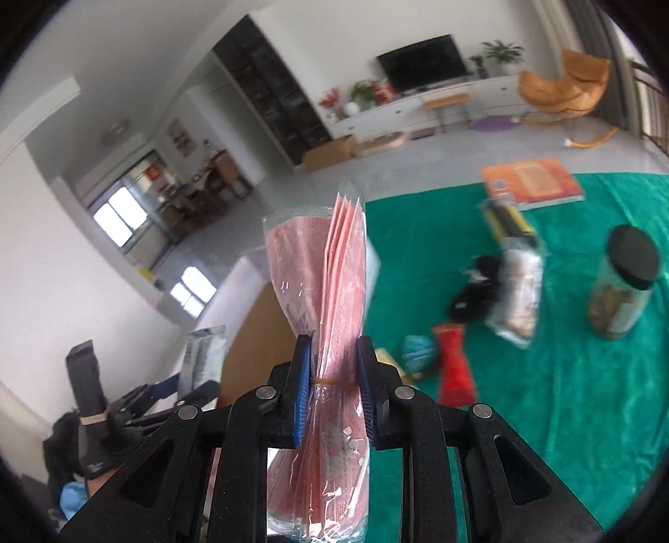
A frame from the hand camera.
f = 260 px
### Point to any box.
(x=243, y=272)

### Locate an orange book and estimate the distance from the camera (cm).
(x=531, y=182), 39.0 cm

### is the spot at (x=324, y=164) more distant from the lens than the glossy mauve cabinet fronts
not in frame

### I'd like to know the distance between the spot at (x=499, y=267) and the spot at (x=298, y=366).
33.7 cm

### need distance the spot at (x=257, y=291) to the spot at (x=310, y=280)
54.2 cm

